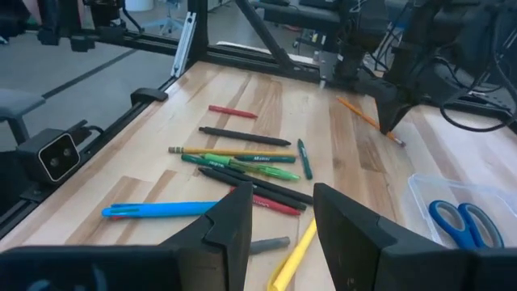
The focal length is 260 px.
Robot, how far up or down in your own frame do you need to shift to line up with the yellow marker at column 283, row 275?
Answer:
down: 0.141 m
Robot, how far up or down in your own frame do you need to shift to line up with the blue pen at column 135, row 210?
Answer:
down: 0.103 m
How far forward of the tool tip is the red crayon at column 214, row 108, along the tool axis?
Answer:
0.369 m
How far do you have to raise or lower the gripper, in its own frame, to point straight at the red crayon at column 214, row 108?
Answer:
down: 0.046 m
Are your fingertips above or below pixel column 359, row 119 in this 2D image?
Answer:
below
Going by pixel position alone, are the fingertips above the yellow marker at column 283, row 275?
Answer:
yes
